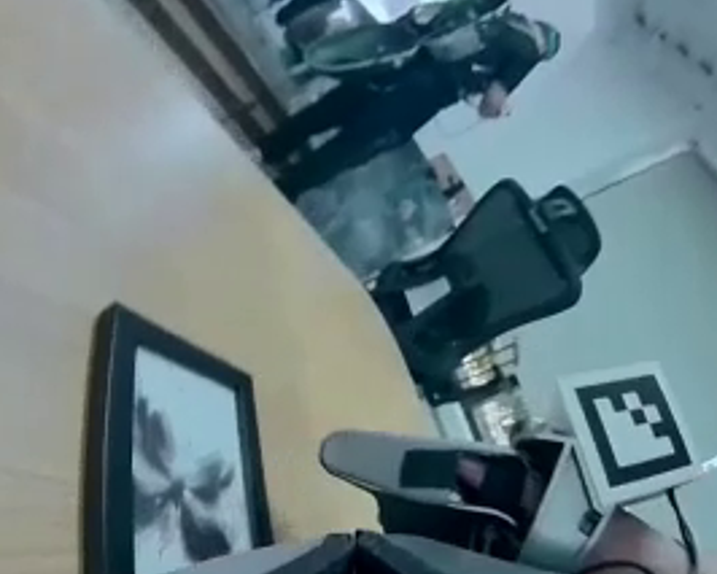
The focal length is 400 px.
can see the office chair: Yes
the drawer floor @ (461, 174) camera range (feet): Drawer floor not found
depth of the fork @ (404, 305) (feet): No fork visible
camera range to the spot at (1, 109) (feet): 0.5
